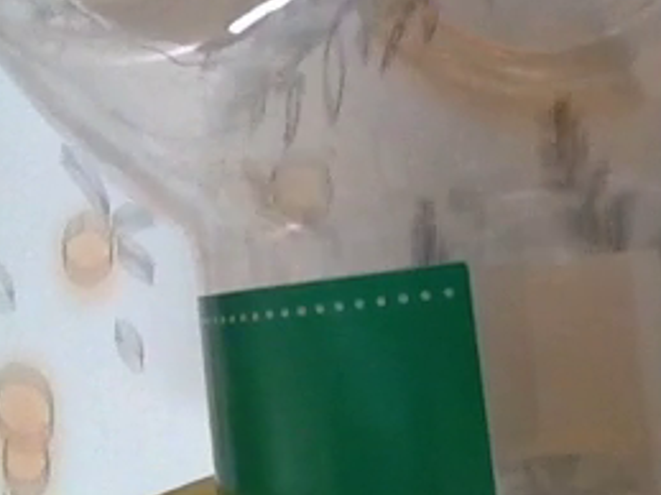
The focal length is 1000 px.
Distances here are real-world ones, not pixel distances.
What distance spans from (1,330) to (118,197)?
2.7cm

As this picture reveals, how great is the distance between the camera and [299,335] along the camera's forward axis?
0.073 m

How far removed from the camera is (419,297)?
70 mm

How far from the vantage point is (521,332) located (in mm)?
70

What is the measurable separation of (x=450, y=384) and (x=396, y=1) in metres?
0.056

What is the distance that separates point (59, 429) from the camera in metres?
0.143

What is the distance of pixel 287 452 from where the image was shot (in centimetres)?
7.4

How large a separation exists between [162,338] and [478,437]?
7.2cm

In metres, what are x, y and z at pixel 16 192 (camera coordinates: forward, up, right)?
(0.147, 0.008, -0.043)

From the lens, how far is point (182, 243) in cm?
13.2

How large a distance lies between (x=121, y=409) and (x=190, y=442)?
0.46 inches

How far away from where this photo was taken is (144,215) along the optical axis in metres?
0.135

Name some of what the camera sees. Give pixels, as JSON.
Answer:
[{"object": "clear green-labelled bottle", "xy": [442, 172]}]

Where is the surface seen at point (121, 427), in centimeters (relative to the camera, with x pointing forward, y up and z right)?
(13.8, -2.3, -2.6)

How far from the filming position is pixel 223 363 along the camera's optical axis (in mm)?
79
